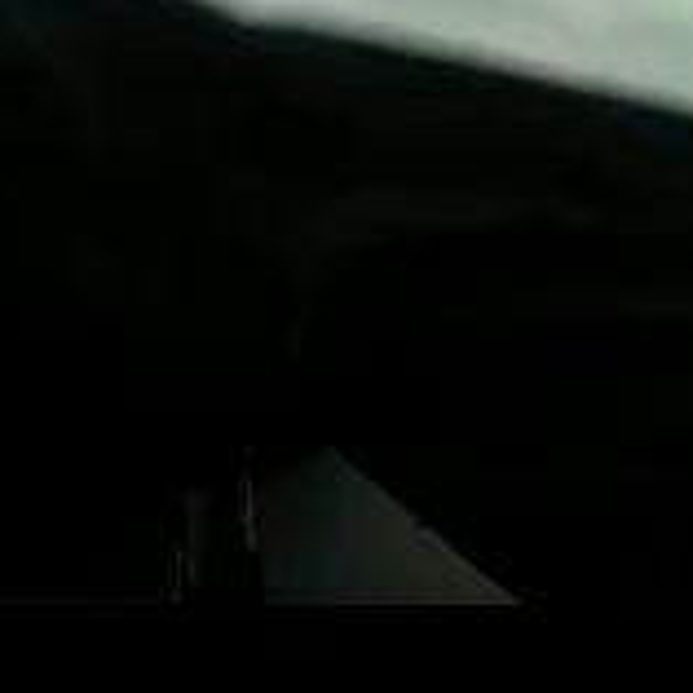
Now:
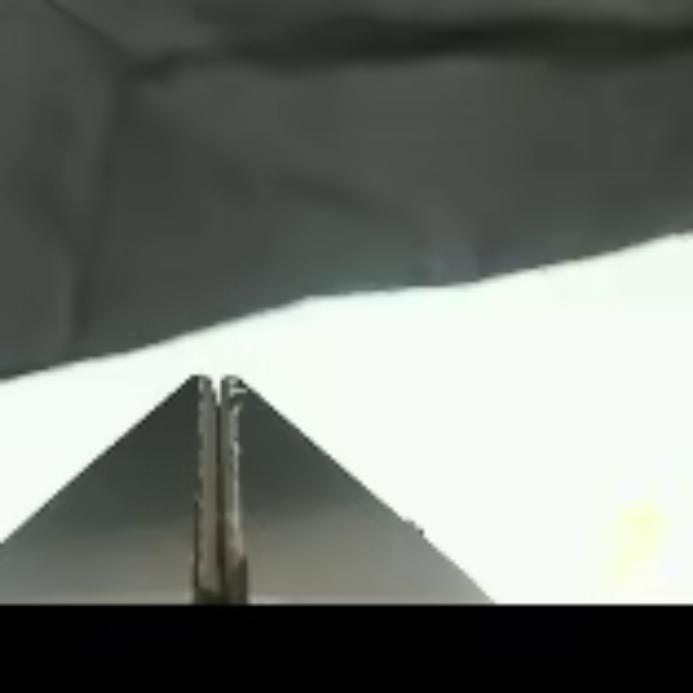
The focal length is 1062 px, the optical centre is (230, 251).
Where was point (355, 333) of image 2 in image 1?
out of view
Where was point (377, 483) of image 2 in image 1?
out of view
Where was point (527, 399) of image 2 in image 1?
out of view
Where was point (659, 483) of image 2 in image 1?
out of view
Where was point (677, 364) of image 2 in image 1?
out of view
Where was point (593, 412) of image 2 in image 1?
out of view
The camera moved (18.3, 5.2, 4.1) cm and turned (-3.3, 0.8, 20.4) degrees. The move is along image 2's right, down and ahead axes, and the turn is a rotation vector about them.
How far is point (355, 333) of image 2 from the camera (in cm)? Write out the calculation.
Match in image 1: out of view, so can't triangulate
Depth ≈ 35.8 cm
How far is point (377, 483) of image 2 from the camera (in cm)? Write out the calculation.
Match in image 1: out of view, so can't triangulate
Depth ≈ 36.5 cm
